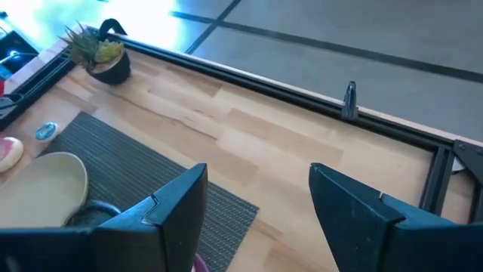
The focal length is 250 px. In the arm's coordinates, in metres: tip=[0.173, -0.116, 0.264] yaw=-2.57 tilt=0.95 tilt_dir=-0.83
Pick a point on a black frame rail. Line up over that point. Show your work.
Black frame rail: at (448, 149)
Spot straight below the gripper: (296, 257)
Offset right in the picture ≈ 0.234 m
Offset up in the picture ≈ 0.133 m
Picture right, in the arm's axes = (cos(yaw), sin(yaw)) = (cos(-2.57), sin(-2.57)) = (-0.841, -0.541)
Picture up, in the arm's axes = (-sin(yaw), cos(yaw)) = (0.541, -0.841)
Move = offset right · picture right + offset up · picture up = 0.234 · (-0.841, -0.541) + 0.133 · (0.541, -0.841) = (-0.125, -0.238) m
Goal = tip + move = (0.173, -0.116) + (-0.125, -0.238) = (0.048, -0.354) m
Length of the move = √((-0.125)² + (-0.238)²) = 0.269 m
Lined up already (within 0.02 m)? 0.269 ≥ 0.02, so no
